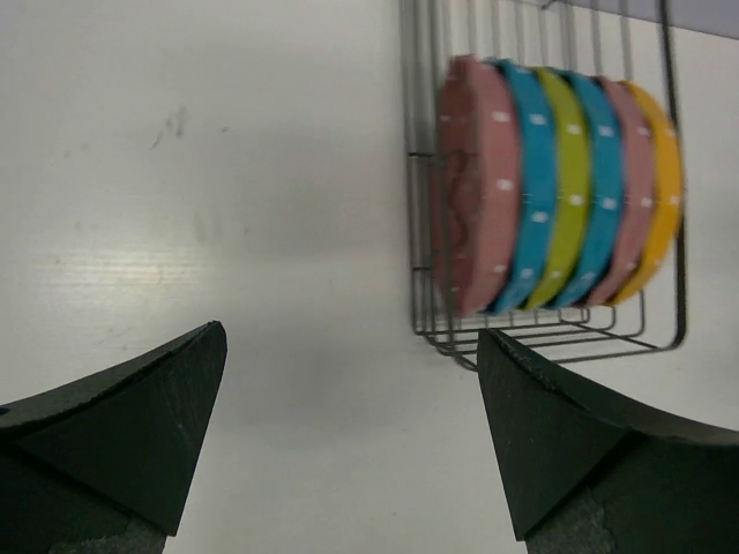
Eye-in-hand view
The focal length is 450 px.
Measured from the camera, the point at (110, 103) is 353 mm away.
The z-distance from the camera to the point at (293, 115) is 404 mm.
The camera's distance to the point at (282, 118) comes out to 400 mm.
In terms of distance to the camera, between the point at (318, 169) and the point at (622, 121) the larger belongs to the point at (318, 169).
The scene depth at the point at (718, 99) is 612 mm.
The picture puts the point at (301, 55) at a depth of 409 mm.
